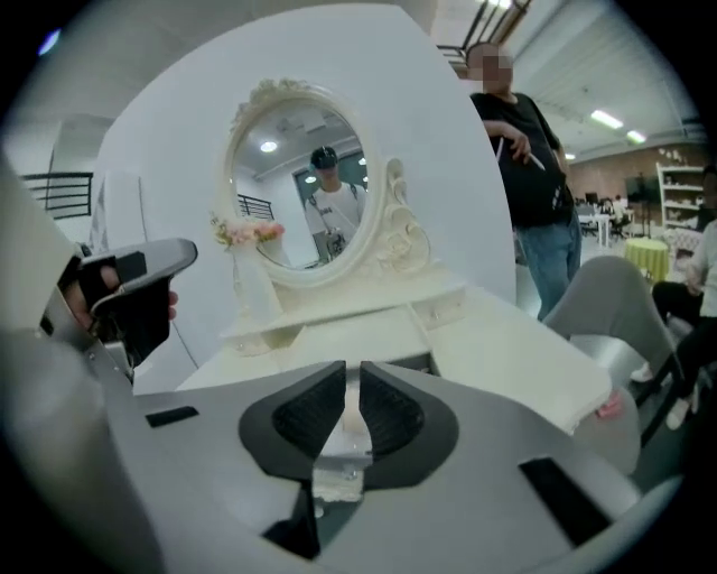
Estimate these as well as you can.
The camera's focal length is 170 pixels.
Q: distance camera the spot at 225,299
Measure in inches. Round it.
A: 22 inches
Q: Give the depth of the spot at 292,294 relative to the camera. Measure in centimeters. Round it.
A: 52 centimeters
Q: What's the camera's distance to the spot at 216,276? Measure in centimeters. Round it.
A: 54 centimeters
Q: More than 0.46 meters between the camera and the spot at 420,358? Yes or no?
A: No
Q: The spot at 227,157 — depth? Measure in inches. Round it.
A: 16 inches
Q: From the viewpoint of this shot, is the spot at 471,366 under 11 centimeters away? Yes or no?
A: No
